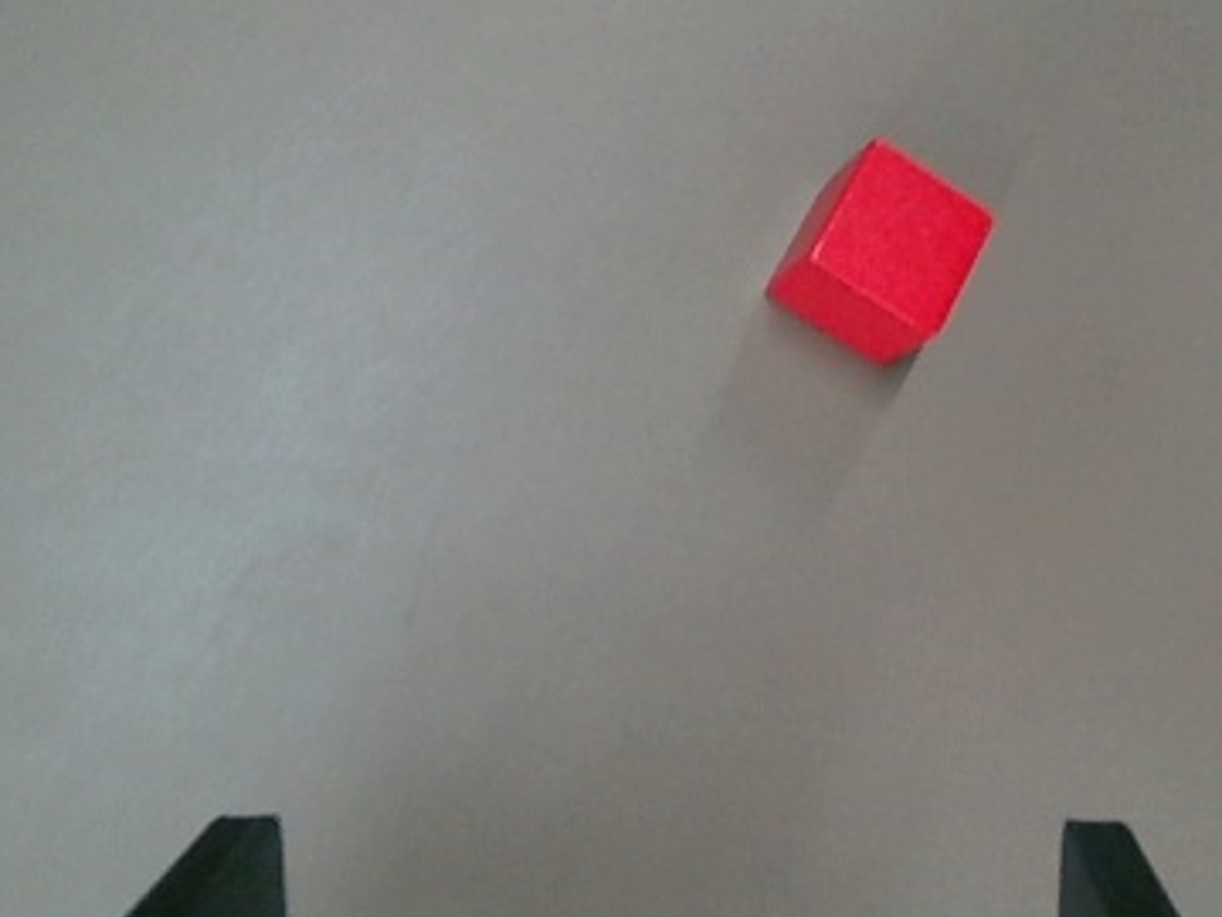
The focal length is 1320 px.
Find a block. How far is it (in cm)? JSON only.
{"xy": [877, 263], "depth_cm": 41.7}
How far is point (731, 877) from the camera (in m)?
0.408
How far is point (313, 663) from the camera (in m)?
0.385
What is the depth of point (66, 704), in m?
0.363
